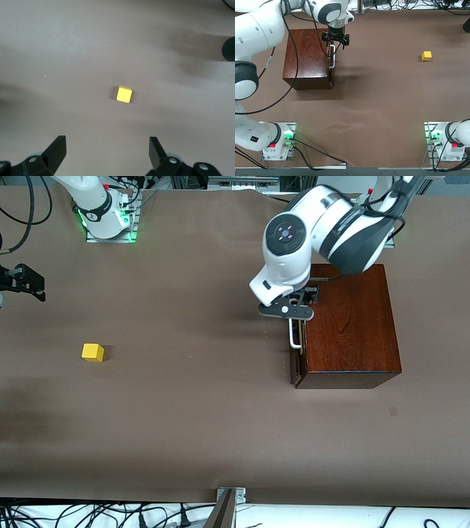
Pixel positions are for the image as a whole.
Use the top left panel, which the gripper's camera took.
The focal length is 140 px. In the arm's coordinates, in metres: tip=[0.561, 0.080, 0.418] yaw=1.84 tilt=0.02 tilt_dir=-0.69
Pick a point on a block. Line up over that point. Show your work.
Block: at (124, 94)
Where the gripper would land: (116, 90)
Offset right in the image ≈ 0.033 m
Offset up in the image ≈ -0.011 m
Image right, in the arm's axes = (cos(yaw), sin(yaw)) = (cos(1.84), sin(1.84)) = (-0.266, 0.964)
Image up, in the arm's axes = (-sin(yaw), cos(yaw)) = (-0.964, -0.266)
Move = offset right · image right + offset up · image up = 0.033 · (-0.266, 0.964) + (-0.011) · (-0.964, -0.266) = (0.002, 0.035) m
Goal = tip + move = (0.561, 0.080) + (0.002, 0.035) = (0.563, 0.115) m
Length of the move = √(0.002² + 0.035²) = 0.035 m
Already lined up (within 0.02 m)? 0.035 ≥ 0.02, so no
